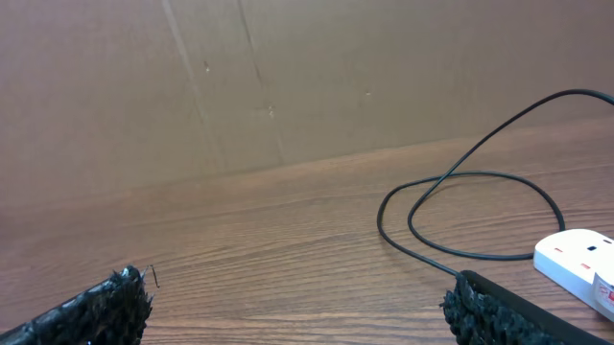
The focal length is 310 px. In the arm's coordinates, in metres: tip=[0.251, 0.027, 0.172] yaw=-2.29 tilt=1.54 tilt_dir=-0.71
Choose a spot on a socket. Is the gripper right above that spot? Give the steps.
Socket: pixel (578, 261)
Spot straight below the gripper: below the image
Offset right in the image ≈ 0.199 m
Offset up in the image ≈ 0.133 m
Image right, in the arm's axes = (cos(yaw), sin(yaw)) = (cos(-2.29), sin(-2.29)) = (-0.659, -0.752)
Image up, in the arm's axes = (-sin(yaw), cos(yaw)) = (0.752, -0.659)
Move = offset right × image right + offset up × image up = 0.199 × (-0.659, -0.752) + 0.133 × (0.752, -0.659) = (-0.031, -0.237) m
Target = tip + move = (0.251, 0.027) + (-0.031, -0.237) = (0.220, -0.210) m
Distance to move = √((-0.031)² + (-0.237)²) = 0.239 m
Lined up (within 0.02 m)? 0.239 ≥ 0.02, so no
